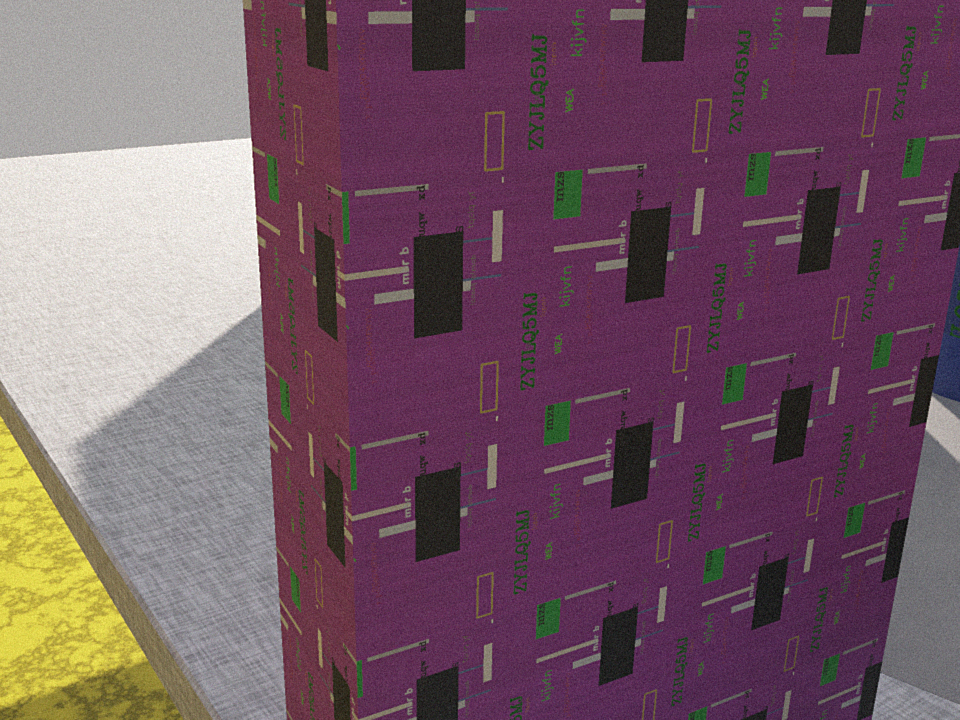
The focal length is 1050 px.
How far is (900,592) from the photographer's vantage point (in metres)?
0.455

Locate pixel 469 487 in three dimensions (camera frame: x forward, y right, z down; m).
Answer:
(0.254, -0.003, 0.031)

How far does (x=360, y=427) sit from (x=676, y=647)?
134mm

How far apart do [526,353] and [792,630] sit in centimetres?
15.2

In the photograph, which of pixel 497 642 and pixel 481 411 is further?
pixel 497 642

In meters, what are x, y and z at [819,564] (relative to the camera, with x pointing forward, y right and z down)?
(0.332, 0.107, 0.064)

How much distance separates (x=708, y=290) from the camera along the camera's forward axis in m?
0.271

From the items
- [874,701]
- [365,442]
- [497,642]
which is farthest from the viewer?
[874,701]

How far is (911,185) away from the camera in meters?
0.296

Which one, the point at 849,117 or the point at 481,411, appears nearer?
the point at 481,411

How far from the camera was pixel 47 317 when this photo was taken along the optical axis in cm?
77.4

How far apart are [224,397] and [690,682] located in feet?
1.299

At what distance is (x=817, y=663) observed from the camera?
0.349 m

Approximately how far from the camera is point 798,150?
10.65 inches

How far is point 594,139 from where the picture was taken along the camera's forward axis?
9.41 inches

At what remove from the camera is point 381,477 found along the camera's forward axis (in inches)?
9.48

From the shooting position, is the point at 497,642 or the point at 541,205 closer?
the point at 541,205

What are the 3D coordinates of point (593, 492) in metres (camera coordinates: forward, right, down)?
(0.275, 0.030, 0.034)

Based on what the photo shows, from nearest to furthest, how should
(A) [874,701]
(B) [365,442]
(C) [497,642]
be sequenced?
(B) [365,442] < (C) [497,642] < (A) [874,701]

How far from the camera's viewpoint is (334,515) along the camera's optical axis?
251 millimetres

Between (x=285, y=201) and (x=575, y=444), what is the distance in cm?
9.3

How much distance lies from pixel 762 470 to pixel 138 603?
0.273 m

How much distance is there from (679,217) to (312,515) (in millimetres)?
118
